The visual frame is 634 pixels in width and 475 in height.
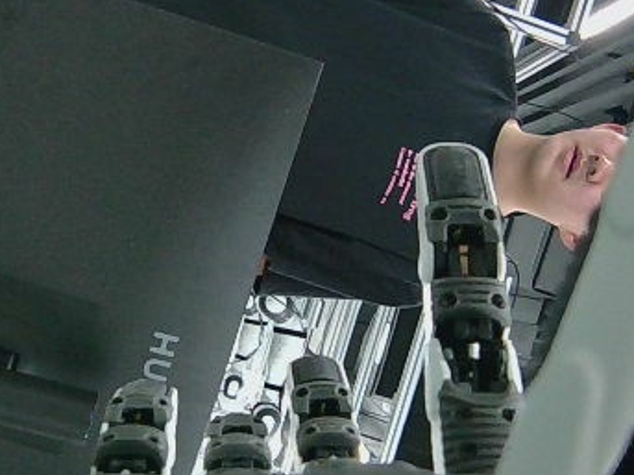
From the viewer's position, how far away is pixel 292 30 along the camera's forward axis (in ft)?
3.822

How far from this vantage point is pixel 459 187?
0.209 metres

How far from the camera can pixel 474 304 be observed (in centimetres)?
18.9

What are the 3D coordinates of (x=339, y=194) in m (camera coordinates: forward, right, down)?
(1.151, 0.029, -0.057)

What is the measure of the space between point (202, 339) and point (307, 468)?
40.2 centimetres

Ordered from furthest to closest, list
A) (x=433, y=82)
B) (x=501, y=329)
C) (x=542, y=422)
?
(x=433, y=82) > (x=501, y=329) > (x=542, y=422)

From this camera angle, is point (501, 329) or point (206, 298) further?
point (206, 298)

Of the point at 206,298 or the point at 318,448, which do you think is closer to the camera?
the point at 318,448

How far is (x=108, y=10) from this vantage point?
1.877 ft

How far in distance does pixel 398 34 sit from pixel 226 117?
0.673 metres

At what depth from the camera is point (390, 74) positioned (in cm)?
119.2

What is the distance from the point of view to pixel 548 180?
44.72 inches

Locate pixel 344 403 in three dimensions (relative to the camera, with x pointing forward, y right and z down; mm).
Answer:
(240, 8, 47)

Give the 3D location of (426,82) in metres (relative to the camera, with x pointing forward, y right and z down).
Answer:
(1.208, 0.151, -0.216)

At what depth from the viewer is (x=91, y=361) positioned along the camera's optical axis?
0.606 metres

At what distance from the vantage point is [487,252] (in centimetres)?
19.7

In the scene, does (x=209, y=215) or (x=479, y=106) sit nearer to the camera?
(x=209, y=215)

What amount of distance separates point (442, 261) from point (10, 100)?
45.6 cm

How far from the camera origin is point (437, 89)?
1.210m

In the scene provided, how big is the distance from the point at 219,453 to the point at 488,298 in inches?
3.06

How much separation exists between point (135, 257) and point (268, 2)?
663mm

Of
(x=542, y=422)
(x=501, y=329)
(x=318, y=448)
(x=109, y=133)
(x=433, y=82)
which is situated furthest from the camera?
(x=433, y=82)

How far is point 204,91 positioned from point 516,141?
72.0 centimetres
